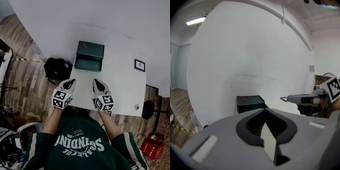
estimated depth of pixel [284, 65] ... 22.4 in.
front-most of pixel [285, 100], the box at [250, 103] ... The box at [250, 103].
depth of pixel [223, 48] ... 13.7 in.
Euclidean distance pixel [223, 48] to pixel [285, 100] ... 36.3 in.
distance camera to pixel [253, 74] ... 19.1 in.
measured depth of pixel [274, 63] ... 20.4 in.
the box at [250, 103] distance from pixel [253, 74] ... 10.5 in.
